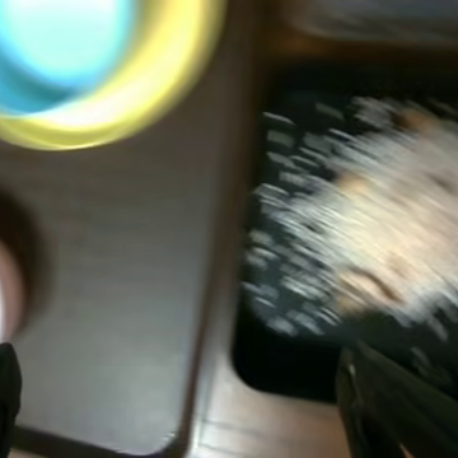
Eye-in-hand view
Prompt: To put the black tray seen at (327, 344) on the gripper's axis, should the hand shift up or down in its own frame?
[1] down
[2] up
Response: 1

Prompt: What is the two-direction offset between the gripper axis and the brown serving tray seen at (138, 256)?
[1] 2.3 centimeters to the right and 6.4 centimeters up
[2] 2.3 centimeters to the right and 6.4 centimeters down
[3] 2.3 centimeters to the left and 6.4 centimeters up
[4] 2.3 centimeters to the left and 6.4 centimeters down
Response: 4

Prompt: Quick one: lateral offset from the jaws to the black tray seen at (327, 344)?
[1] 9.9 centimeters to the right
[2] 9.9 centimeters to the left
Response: 1

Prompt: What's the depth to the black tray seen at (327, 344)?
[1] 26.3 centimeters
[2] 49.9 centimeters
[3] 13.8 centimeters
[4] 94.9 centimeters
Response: 1

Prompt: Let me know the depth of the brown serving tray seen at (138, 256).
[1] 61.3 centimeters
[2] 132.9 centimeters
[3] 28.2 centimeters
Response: 3

